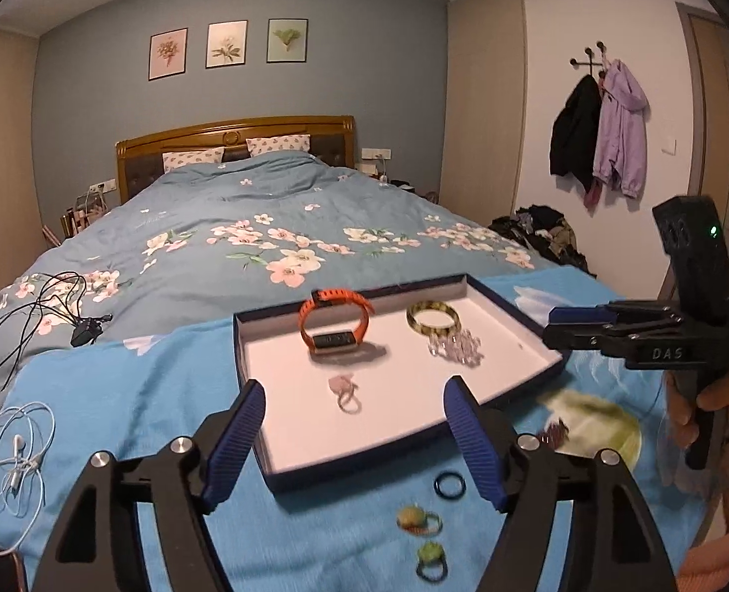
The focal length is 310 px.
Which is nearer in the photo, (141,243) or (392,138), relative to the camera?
(141,243)

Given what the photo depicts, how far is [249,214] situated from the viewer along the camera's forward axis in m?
0.896

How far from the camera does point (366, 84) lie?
6.565 feet

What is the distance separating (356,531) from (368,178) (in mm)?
1709

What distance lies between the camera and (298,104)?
6.310 feet

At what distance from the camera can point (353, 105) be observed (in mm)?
2064

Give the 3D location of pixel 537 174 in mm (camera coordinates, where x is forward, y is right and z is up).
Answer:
(1644, 1116, 784)

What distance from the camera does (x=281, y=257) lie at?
0.597 metres

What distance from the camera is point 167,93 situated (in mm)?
1497

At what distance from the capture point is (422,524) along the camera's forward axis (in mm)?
149

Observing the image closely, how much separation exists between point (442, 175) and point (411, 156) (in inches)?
13.95

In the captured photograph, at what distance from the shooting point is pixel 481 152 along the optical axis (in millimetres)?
2059

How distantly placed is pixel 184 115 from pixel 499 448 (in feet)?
8.045

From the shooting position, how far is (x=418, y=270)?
2.116 ft

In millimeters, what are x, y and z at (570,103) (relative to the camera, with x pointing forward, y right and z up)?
(1153, 1142, 1065)

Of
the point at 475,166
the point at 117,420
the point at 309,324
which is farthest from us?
the point at 475,166

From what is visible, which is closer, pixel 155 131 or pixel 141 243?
pixel 141 243

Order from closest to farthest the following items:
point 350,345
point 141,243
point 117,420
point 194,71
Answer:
point 117,420
point 350,345
point 141,243
point 194,71

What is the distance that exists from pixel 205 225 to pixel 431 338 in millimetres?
722

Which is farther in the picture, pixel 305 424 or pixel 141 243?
pixel 141 243

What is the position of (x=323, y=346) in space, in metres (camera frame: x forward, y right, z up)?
(0.286, -0.039, -0.048)

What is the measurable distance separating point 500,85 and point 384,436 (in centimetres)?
238.5

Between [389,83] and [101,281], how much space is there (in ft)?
7.864
